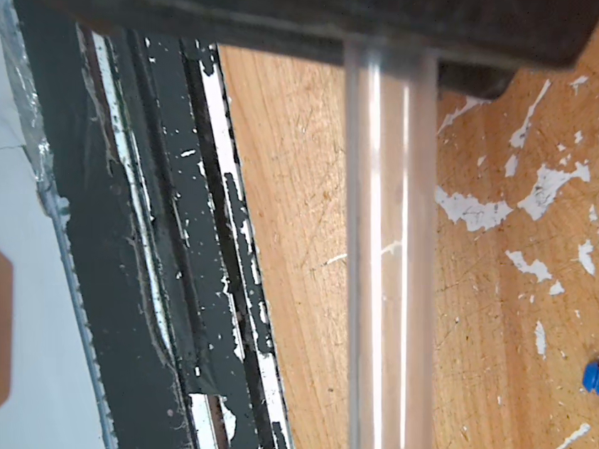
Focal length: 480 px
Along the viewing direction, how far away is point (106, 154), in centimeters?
29.8 centimeters
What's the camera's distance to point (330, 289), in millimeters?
245 millimeters
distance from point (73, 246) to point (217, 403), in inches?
4.8 inches
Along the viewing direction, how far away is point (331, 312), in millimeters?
245 millimeters
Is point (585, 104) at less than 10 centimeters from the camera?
no
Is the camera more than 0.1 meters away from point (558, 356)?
yes
